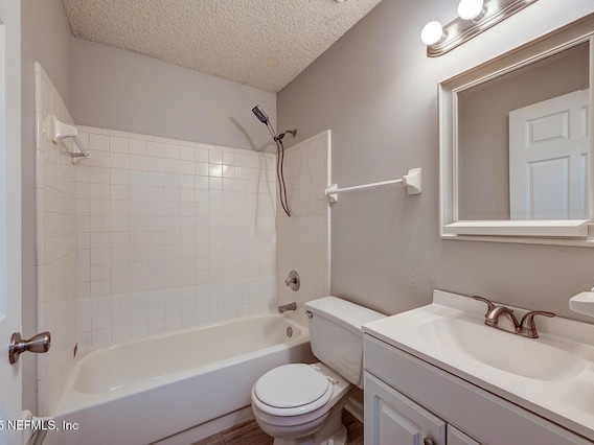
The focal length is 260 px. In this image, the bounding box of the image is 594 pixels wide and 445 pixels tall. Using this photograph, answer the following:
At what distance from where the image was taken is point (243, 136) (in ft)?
7.59

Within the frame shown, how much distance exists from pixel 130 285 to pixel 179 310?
15.5 inches

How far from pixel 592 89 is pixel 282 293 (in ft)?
7.05

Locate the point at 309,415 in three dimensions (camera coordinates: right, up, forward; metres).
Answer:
(0.06, -0.87, 1.20)

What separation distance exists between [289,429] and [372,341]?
607mm

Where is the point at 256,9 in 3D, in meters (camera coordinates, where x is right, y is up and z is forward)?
(-0.23, 1.20, 1.49)

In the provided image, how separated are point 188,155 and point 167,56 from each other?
0.70m

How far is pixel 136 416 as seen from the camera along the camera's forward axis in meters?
1.32

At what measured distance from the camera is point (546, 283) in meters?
0.88

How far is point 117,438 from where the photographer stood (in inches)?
50.3

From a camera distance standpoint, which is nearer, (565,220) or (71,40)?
(565,220)

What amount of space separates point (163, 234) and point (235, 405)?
1254mm

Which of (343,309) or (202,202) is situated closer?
(343,309)

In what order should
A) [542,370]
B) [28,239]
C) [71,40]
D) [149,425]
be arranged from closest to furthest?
[542,370], [28,239], [149,425], [71,40]

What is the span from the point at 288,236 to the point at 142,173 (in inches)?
47.2

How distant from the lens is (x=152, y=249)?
1.96 m

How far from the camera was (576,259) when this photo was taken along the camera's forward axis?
82 centimetres

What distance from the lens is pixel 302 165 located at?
2.10 metres

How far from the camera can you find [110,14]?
1.54 metres

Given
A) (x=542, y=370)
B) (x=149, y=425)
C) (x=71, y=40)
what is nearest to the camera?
(x=542, y=370)

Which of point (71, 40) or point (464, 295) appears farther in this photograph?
point (71, 40)

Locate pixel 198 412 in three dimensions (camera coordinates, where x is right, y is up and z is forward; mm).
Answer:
(-539, -1037, 1454)

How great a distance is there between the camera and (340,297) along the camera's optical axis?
5.75ft
